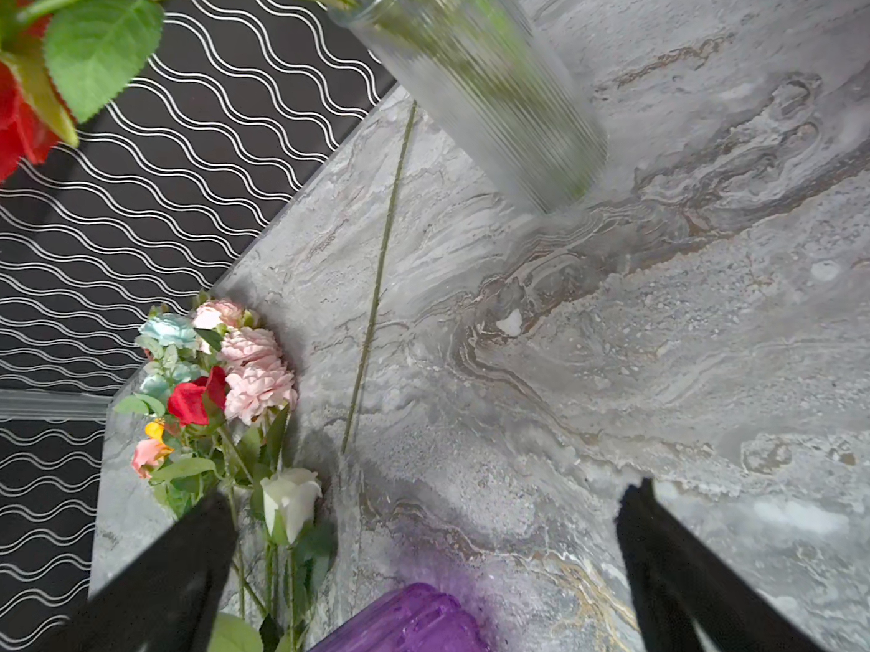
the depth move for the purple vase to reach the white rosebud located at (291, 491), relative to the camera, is farther
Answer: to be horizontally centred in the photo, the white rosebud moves right.
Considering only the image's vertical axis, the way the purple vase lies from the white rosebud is down.
